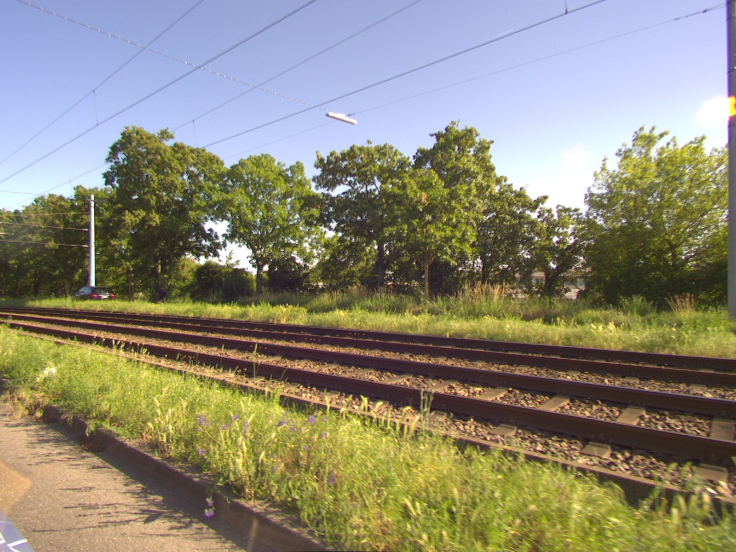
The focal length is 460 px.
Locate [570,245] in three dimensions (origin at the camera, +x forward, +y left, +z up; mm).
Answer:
(25725, -11029, 1621)

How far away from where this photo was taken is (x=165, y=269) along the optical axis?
35.4 metres

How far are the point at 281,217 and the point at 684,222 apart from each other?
2352 cm

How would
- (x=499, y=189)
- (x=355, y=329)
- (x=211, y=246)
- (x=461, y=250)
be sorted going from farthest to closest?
1. (x=211, y=246)
2. (x=499, y=189)
3. (x=461, y=250)
4. (x=355, y=329)

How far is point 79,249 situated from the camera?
164 ft

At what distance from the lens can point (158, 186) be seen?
1325 inches

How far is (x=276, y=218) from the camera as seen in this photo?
32.8 meters

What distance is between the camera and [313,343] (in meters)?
9.88

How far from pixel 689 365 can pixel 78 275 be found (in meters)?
54.0

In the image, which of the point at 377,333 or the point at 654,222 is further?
the point at 654,222

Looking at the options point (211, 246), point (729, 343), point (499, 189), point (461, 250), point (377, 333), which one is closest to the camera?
point (729, 343)

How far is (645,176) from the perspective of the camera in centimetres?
1998

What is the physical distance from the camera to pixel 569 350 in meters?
8.16

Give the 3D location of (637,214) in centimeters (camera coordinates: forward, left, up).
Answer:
(2381, -1350, 303)

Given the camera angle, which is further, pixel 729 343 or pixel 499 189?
pixel 499 189

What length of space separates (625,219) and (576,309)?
10.1m

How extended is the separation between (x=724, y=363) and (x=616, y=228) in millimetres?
16126

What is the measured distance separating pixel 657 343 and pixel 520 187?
19.8m

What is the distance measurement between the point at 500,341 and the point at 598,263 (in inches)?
602

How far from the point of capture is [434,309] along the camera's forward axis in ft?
64.2

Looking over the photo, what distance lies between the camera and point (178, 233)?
31.8 m

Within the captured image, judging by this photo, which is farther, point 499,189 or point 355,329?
point 499,189

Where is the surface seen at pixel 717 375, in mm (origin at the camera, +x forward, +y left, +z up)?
(5708, -4162, -1152)
